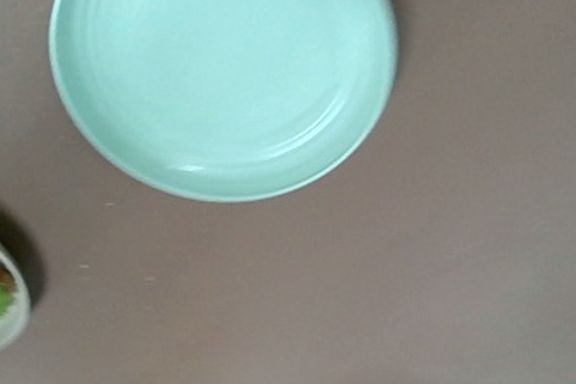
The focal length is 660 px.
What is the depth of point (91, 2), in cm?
36.9
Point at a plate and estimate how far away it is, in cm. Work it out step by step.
Location: (222, 24)
Endpoints: (50, 43), (396, 43)
Apparent size = 396 - 50 = 346 px
Physical size ≈ 19.7 cm
Depth = focal length × physical size / apparent size = 660 × 19.7 / 346 = 37.6 cm
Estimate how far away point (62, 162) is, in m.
0.47
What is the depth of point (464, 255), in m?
0.54
